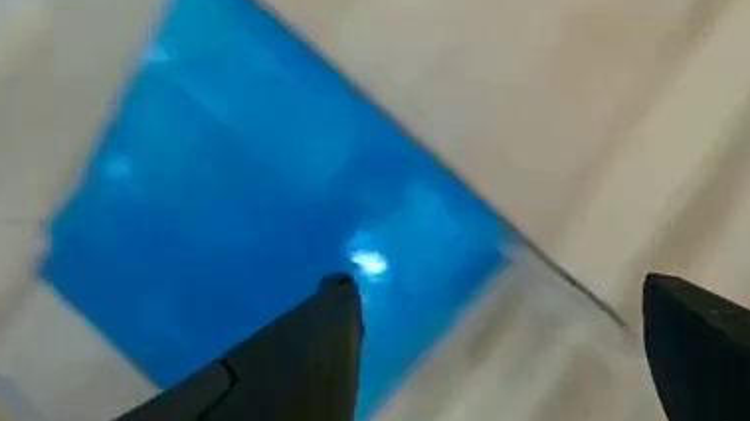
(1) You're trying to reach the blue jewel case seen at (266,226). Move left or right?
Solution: Left.
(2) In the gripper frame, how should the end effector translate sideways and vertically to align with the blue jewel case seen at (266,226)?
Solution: Left 0.096 metres and down 0.073 metres.
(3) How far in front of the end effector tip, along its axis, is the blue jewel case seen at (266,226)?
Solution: Around 0.194 metres.
